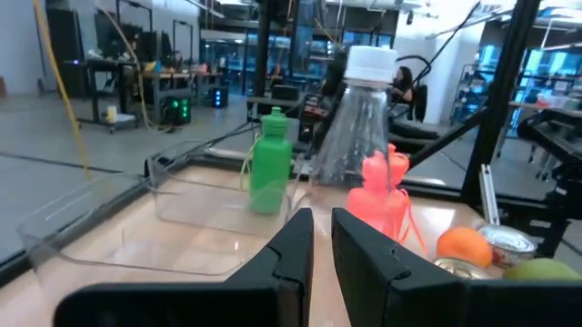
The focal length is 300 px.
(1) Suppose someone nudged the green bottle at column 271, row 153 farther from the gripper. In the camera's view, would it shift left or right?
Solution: left
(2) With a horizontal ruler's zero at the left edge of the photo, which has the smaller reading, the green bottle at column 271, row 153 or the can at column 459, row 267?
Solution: the green bottle
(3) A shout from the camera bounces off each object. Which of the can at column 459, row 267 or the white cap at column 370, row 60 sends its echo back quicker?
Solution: the white cap
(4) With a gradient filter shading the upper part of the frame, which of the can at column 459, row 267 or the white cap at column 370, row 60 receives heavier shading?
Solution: the white cap
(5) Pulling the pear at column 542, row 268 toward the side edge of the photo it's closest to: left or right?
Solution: right
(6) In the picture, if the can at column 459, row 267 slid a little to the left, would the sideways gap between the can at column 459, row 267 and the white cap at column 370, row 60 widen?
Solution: no
